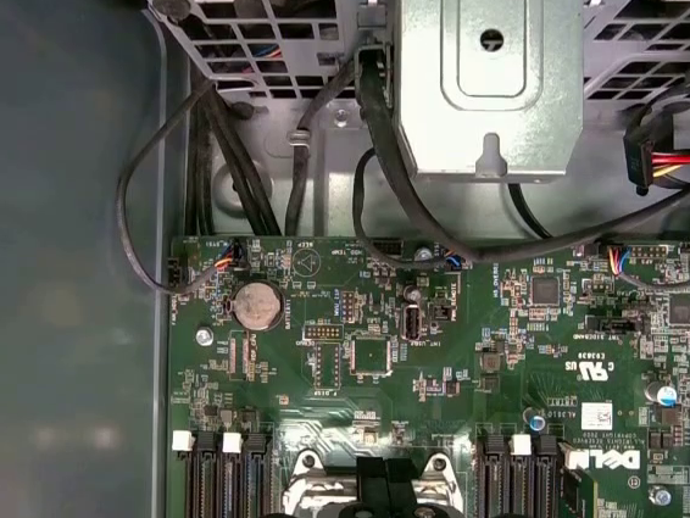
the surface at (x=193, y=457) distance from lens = 199 mm
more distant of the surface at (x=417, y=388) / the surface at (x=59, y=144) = the surface at (x=417, y=388)
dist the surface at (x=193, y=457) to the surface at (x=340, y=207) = 126 mm
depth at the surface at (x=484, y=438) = 202 mm
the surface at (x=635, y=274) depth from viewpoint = 203 mm
